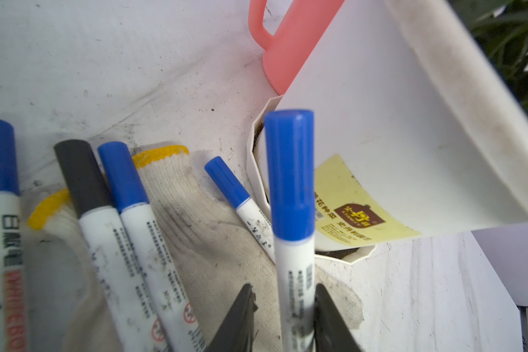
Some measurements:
**Does the blue pen cap located at <288, 124> fail to be nearer the camera than the white knitted glove?**
no

**Rejecting the object shown higher in the frame, which of the black cap located at <76, 157> or the white knitted glove would be chosen?**
the white knitted glove

**Which edge of the image, left or right, should be trimmed inward to remove the black cap located at <76, 157> while keeping the blue pen cap located at <288, 124>?**
left

**Quick one: tapping the black cap located at <76, 157> to move it farther from the white knitted glove. right or left side, as seen in the image?**
right

**If the black cap located at <76, 157> were perfectly sharp in this shot, would any blur on the blue pen cap located at <288, 124> come from it being behind the focus or in front of the focus?**
in front of the focus

